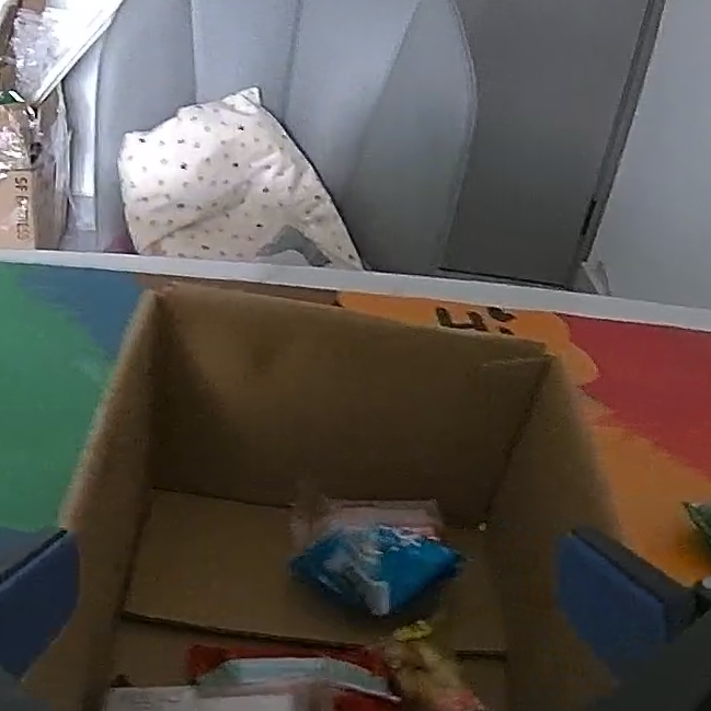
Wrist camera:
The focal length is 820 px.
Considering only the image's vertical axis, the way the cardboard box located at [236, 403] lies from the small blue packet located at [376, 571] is up.
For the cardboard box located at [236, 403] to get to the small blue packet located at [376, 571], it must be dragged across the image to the right.
